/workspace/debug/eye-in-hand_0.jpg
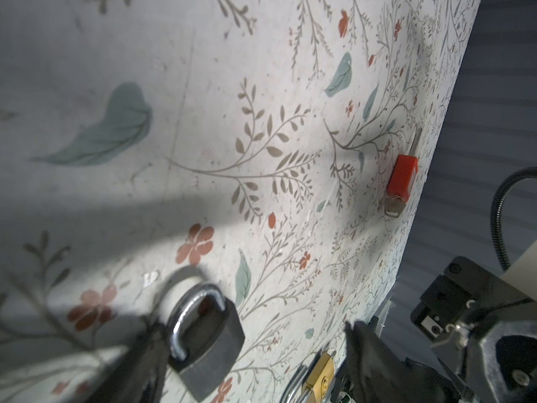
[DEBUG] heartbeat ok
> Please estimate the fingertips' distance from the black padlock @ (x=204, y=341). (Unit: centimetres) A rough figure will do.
2cm
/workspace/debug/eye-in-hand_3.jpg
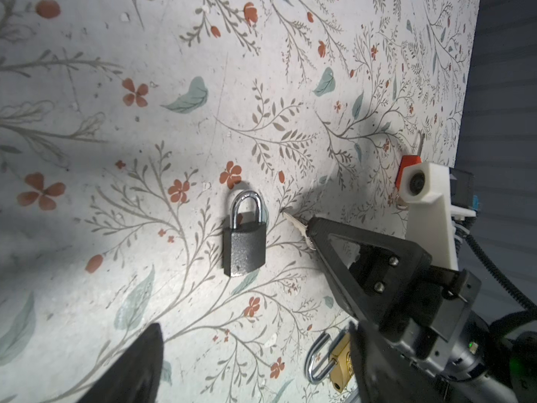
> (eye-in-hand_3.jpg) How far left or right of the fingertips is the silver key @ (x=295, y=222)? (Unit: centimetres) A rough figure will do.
right by 3cm
